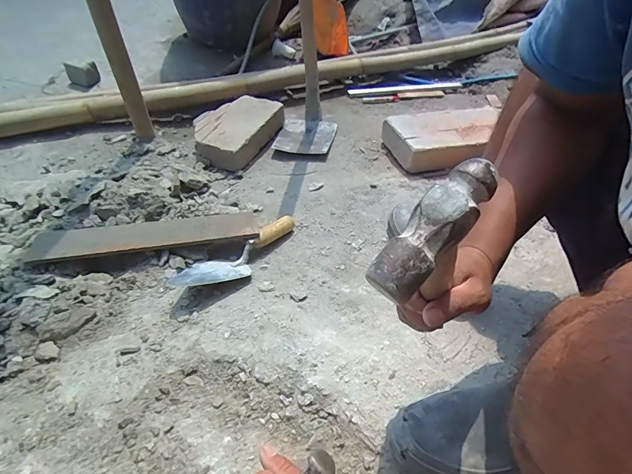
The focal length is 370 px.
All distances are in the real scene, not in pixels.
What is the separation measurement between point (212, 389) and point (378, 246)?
428 millimetres

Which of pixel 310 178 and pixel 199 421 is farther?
pixel 310 178

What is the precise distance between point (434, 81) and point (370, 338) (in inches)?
53.75

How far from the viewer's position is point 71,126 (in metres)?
1.127

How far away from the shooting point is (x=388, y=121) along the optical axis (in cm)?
105.2

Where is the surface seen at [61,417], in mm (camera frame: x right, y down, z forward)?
(-336, 238, 489)

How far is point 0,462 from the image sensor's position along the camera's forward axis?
1.488 feet

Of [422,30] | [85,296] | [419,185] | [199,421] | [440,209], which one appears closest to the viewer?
[440,209]

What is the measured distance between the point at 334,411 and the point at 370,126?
958 mm

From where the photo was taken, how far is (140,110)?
3.749 ft

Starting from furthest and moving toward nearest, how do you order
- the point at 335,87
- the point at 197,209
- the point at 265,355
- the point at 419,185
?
1. the point at 335,87
2. the point at 419,185
3. the point at 197,209
4. the point at 265,355

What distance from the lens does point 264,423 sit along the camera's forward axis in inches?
19.90

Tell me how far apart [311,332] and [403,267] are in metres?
0.425

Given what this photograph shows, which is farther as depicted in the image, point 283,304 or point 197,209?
point 197,209

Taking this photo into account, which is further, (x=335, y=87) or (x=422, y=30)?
(x=422, y=30)

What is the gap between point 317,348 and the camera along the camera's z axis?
562 mm

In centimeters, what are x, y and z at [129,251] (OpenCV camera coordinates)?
(-34.2, 2.7, 67.6)

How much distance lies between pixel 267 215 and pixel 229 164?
0.752 ft

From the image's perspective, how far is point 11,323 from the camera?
1.840 feet

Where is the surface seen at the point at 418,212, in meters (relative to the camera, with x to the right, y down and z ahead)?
(0.056, -0.014, 0.203)

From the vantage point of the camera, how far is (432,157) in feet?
3.296

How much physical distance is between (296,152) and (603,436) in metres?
1.020

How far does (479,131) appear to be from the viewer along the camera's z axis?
1055 mm
